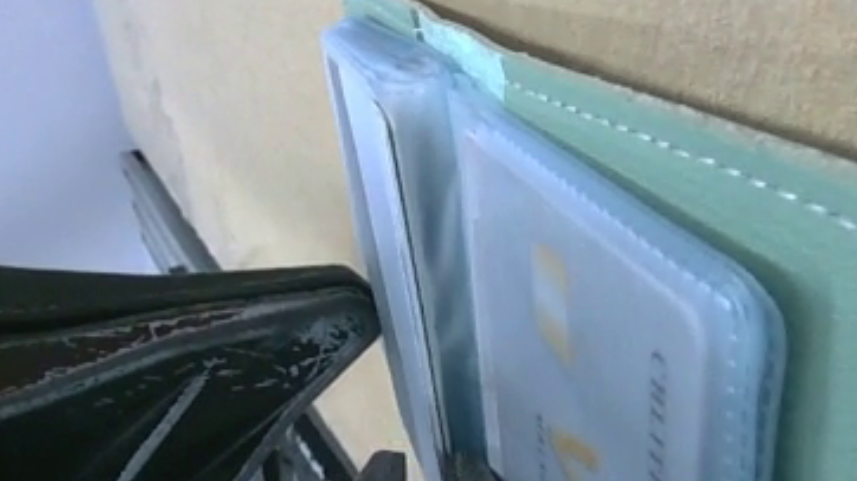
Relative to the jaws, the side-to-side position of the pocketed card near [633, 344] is 2.2 cm to the right.
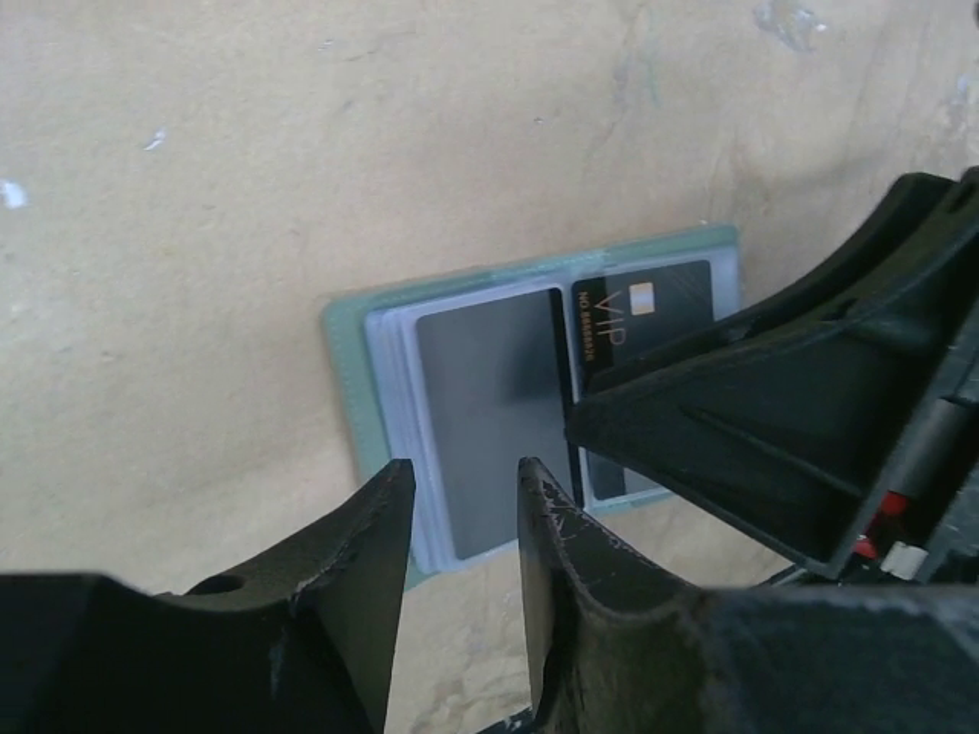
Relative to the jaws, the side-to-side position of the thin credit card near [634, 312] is 5.8 cm to the right.
